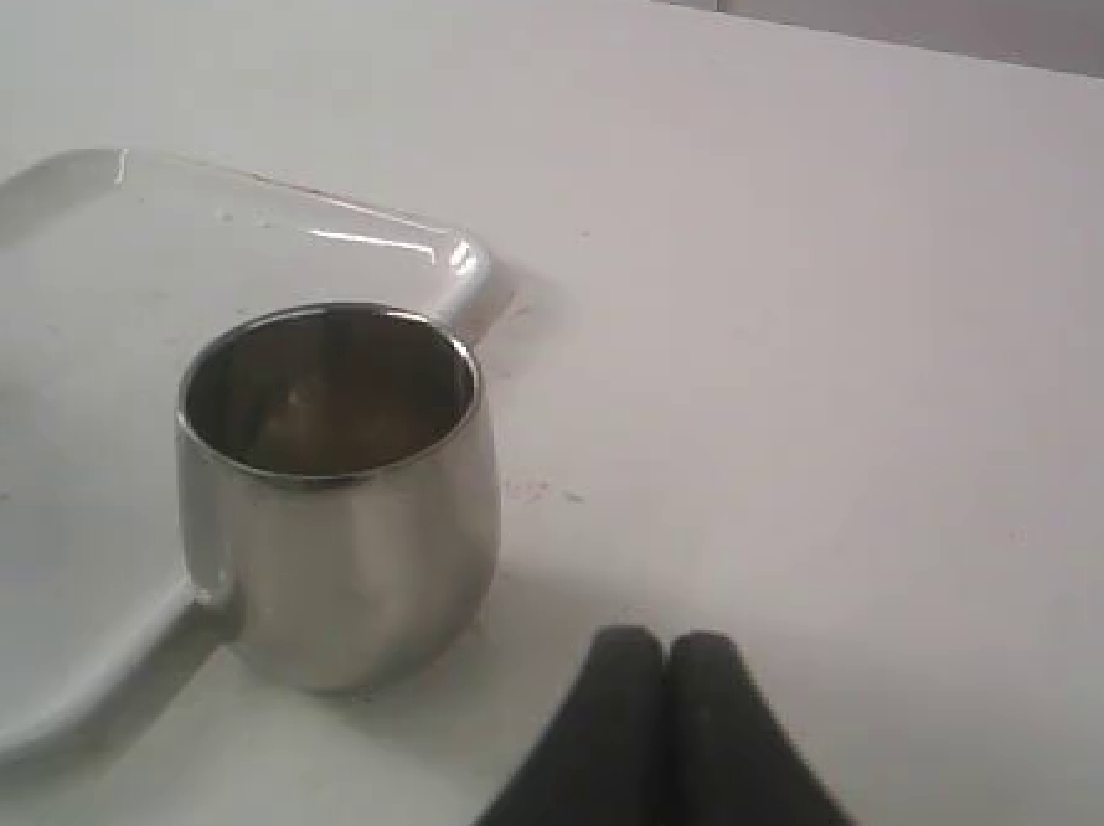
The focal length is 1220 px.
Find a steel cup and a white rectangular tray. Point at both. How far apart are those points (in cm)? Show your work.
Steel cup: pixel (338, 494), depth ≈ 27.5 cm
White rectangular tray: pixel (23, 348), depth ≈ 41.4 cm
Gap across the image ≈ 14.7 cm
Depth gap = 41.4 - 27.5 = 13.9 cm
Distance = √(gap across the image² + depth gap²) = √(14.7² + 13.9²) = 20.2 cm
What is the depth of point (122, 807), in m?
0.277
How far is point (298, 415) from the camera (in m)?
0.322
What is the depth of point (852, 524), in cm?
36.7
